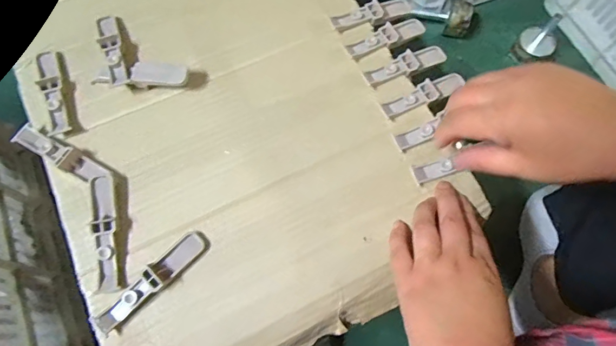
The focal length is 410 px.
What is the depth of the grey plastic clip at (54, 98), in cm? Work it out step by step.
Edge pixels: (44, 52), (60, 134)
Actual size: about 7.9 cm
Size in the image = sqrt((60 - 44)^2 + (134 - 52)^2) = 84 px
Depth = focal length * actual size / size in the image = 410 * 7.9 / 84 = 38.6 cm
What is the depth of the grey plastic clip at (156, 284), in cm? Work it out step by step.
Edge pixels: (96, 326), (205, 236)
Actual size: about 11.3 cm
Size in the image = sqrt((205 - 96)^2 + (326 - 236)^2) = 141 px
Depth = focal length * actual size / size in the image = 410 * 11.3 / 141 = 32.9 cm
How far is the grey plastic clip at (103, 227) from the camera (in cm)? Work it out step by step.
Edge pixels: (100, 176), (106, 292)
Actual size: about 9.8 cm
Size in the image = sqrt((106 - 100)^2 + (292 - 176)^2) = 116 px
Depth = focal length * actual size / size in the image = 410 * 9.8 / 116 = 34.6 cm
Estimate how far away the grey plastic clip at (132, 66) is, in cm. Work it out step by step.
Edge pixels: (92, 80), (188, 80)
Actual size: about 9.3 cm
Size in the image = 188 - 92 = 96 px
Depth = focal length * actual size / size in the image = 410 * 9.3 / 96 = 39.7 cm
